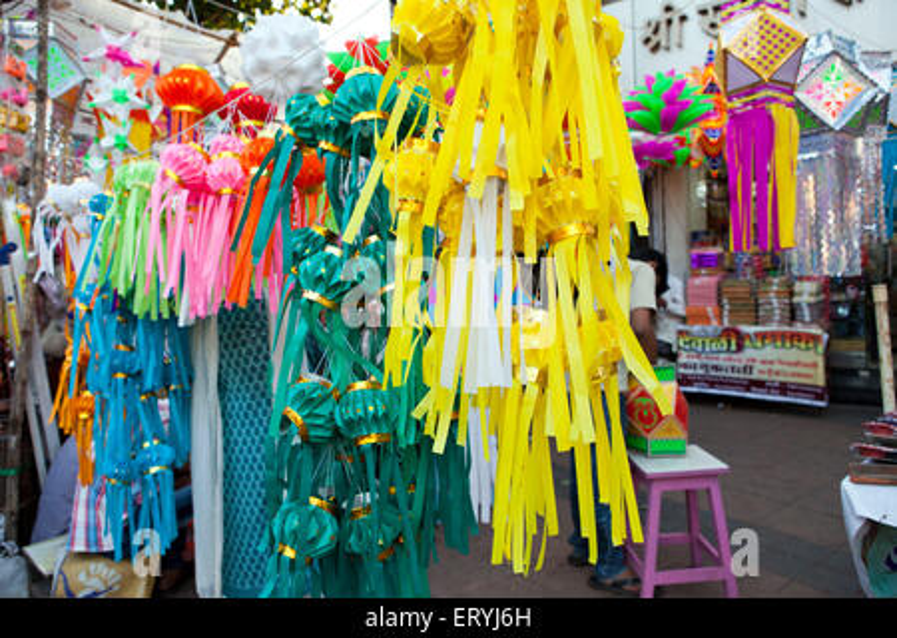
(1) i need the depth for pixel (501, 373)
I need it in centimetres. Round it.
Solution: approx. 91 centimetres
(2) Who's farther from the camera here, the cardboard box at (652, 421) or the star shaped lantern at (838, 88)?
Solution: the star shaped lantern
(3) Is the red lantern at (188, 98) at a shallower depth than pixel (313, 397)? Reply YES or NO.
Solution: NO
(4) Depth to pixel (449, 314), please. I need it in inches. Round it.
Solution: approx. 37 inches
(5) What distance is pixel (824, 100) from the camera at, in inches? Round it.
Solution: approx. 87 inches
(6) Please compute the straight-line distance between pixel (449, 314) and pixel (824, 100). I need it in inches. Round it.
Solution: approx. 77 inches
